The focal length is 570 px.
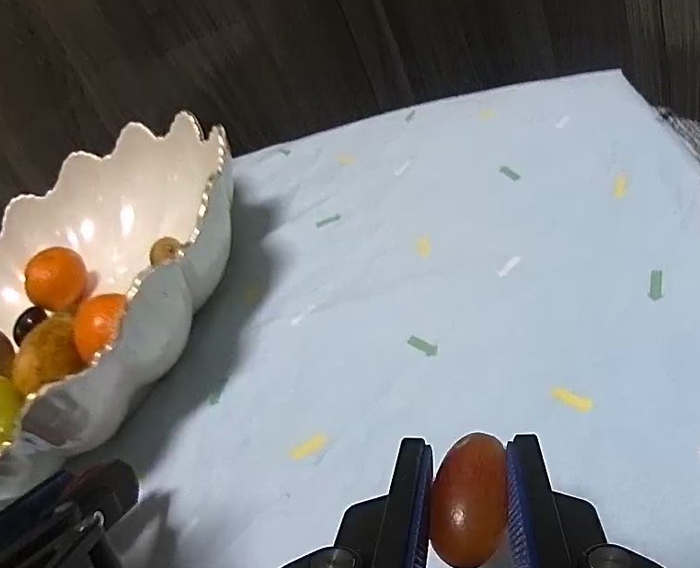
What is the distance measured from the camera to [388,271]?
0.26m

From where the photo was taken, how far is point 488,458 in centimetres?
10.9

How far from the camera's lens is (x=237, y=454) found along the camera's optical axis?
0.22 m

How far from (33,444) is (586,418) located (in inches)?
8.23

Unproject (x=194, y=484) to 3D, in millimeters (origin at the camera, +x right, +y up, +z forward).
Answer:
(-67, -81, 218)

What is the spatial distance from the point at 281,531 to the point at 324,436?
0.04m

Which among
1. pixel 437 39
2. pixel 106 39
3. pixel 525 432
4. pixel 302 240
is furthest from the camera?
pixel 437 39

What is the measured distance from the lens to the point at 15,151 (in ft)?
1.63

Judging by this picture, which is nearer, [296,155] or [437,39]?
[296,155]

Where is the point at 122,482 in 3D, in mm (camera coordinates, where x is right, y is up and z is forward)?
(-87, -71, 190)

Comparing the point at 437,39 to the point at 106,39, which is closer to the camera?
the point at 106,39

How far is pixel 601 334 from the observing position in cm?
18.7

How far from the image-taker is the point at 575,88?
0.32 metres

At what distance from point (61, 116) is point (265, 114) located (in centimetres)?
22.7

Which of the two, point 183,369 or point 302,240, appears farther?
point 302,240

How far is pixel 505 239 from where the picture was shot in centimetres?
24.6

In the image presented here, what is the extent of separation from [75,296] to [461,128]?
0.896 feet

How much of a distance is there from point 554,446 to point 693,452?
4.4 cm

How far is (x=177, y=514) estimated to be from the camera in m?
0.21

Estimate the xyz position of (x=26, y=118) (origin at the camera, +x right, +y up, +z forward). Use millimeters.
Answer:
(-334, 165, 489)

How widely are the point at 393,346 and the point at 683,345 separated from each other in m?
0.11

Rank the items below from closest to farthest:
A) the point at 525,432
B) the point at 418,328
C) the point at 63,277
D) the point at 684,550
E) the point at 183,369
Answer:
the point at 684,550 < the point at 525,432 < the point at 418,328 < the point at 183,369 < the point at 63,277

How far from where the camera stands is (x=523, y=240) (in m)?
0.24
